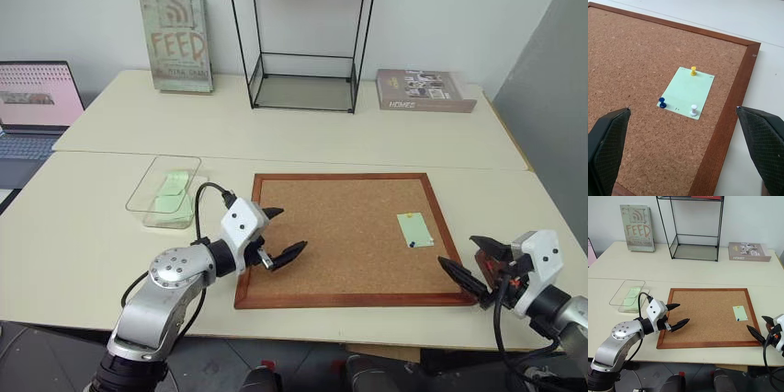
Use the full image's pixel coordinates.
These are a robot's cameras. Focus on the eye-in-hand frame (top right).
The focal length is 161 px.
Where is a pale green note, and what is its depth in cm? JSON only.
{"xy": [689, 92], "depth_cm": 19.9}
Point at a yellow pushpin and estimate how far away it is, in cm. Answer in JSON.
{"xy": [693, 71], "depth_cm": 21.3}
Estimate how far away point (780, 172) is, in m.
0.065
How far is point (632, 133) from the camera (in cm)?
16.3
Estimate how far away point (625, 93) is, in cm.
19.8
